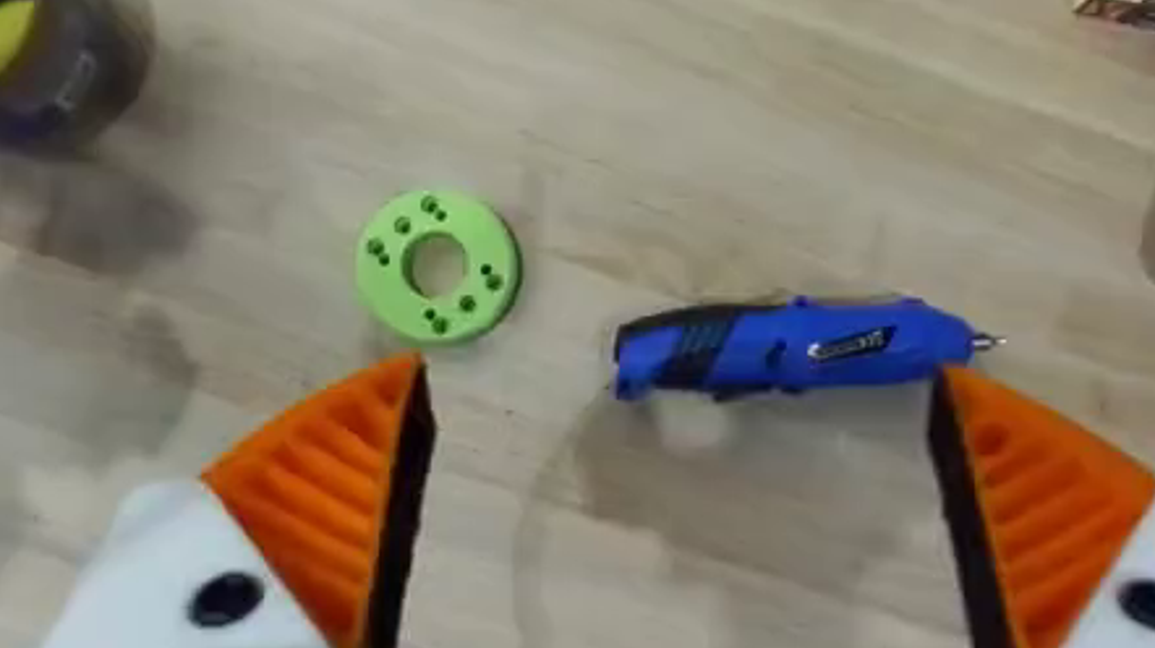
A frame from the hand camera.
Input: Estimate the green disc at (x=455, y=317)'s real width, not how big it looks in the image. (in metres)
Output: 0.090 metres.
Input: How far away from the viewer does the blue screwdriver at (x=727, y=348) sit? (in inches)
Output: 20.6 inches.
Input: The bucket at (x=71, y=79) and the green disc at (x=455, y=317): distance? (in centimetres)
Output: 23.3 centimetres.
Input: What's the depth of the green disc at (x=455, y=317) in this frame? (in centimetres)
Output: 53.4 centimetres.
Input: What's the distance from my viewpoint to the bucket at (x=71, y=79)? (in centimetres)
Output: 50.2 centimetres.
